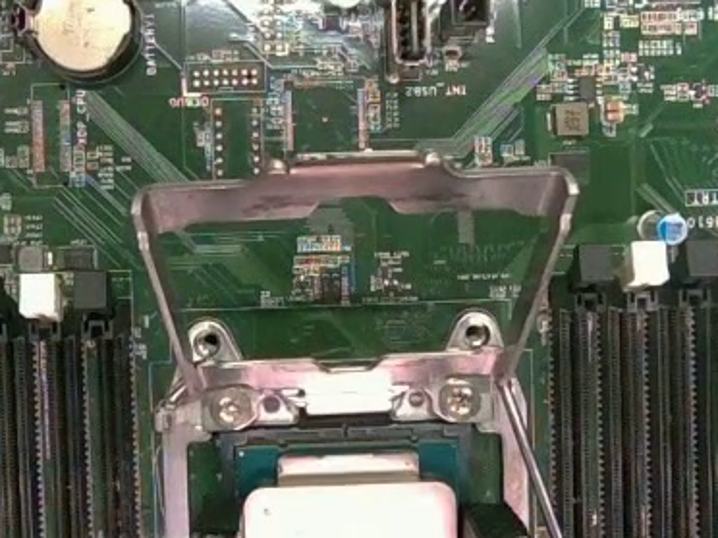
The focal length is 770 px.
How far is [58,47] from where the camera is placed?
0.149 metres

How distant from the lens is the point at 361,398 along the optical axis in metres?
0.157

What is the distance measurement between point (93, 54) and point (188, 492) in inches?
3.64

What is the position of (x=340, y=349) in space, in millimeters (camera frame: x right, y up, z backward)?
(-4, -17, -162)

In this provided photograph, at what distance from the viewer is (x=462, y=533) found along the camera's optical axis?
0.483 ft

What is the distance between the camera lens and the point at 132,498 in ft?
0.522

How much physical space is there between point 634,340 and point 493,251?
0.112 feet

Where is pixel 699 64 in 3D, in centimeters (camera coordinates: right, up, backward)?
(7.2, 4.4, -16.5)

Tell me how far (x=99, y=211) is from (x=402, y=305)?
6.7 cm

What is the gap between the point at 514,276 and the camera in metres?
0.164

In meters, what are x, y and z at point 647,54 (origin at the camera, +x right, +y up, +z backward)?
(0.061, 0.046, -0.164)

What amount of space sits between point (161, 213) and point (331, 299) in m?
0.040

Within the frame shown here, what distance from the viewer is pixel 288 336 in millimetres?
161

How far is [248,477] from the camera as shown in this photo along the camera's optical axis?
0.156 m

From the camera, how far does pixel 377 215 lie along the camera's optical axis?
0.530ft

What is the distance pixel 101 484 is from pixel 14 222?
0.191 feet

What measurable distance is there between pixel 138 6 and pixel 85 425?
8.8cm

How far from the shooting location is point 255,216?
16.0 cm
